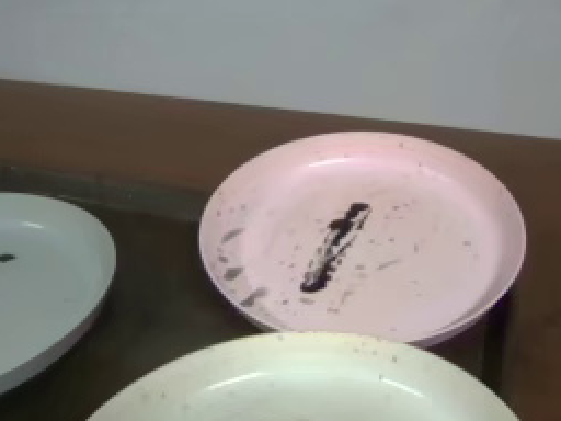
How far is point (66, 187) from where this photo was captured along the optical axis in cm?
52.3

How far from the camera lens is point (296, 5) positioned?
605 mm

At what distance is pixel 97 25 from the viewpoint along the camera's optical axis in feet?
2.19

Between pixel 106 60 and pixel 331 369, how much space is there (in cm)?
45.7

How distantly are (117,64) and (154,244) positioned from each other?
28.9cm

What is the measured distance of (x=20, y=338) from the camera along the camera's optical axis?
0.38m

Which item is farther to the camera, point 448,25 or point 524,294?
point 448,25

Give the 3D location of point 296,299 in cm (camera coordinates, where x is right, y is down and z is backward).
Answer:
(1.0, 4.8, -39.4)

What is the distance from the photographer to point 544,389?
1.124 feet

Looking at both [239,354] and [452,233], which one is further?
[452,233]

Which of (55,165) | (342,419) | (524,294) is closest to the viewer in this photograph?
(342,419)

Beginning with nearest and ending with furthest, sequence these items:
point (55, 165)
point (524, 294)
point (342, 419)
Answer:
1. point (342, 419)
2. point (524, 294)
3. point (55, 165)

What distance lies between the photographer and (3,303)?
0.40m

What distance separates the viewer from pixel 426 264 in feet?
1.36

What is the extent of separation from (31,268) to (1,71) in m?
0.37

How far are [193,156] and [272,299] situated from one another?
0.689 feet

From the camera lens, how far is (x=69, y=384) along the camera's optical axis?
1.153 feet

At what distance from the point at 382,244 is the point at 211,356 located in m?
0.14

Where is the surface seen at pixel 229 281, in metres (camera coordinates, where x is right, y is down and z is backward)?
(-0.028, 0.039, -0.399)

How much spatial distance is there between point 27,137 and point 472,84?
37.9 cm

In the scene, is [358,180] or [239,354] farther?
[358,180]

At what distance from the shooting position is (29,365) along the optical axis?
348mm

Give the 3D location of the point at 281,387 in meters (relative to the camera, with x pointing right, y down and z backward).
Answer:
(0.001, 0.080, -0.329)
